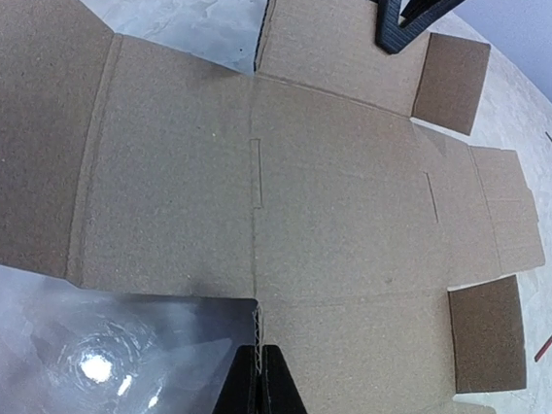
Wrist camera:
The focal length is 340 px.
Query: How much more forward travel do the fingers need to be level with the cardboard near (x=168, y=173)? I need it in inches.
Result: 2.2 inches
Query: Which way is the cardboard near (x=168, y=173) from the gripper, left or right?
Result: Left
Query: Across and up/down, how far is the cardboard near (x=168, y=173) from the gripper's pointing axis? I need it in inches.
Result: 1.3 inches to the left and 1.4 inches up
